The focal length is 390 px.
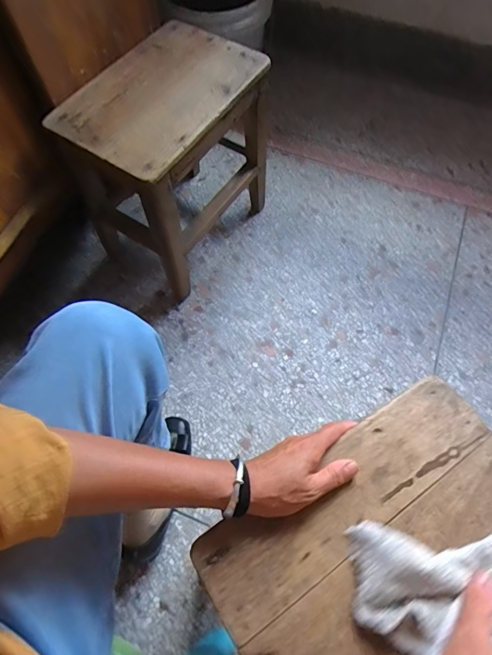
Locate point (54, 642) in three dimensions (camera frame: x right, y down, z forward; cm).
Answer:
(-16.3, 26.9, 33.3)

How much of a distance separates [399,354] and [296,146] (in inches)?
24.36

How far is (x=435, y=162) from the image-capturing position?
101.7 centimetres

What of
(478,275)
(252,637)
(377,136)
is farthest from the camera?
(377,136)

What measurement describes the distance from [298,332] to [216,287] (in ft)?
0.677

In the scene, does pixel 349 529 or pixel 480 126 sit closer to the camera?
pixel 349 529

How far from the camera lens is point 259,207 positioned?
934 mm

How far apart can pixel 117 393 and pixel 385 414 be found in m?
0.270

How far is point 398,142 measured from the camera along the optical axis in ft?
3.568

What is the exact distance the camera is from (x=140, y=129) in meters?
0.571

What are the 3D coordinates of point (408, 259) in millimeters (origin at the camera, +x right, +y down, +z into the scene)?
(374, -157, 900)

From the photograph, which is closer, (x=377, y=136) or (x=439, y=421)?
(x=439, y=421)

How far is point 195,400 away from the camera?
2.483ft

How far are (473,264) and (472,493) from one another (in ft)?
2.222

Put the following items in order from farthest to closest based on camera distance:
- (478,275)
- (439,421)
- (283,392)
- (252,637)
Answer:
(478,275) → (283,392) → (439,421) → (252,637)

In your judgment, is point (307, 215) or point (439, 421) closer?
point (439, 421)

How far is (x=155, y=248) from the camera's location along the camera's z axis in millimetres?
718

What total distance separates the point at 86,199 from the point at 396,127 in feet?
2.873

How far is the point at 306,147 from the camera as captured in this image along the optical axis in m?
1.047

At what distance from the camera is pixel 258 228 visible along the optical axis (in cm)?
93.0

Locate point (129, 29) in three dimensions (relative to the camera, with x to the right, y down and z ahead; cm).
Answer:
(-21.1, -53.7, 70.6)

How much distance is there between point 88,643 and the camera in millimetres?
345

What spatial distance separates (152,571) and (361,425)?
0.466m
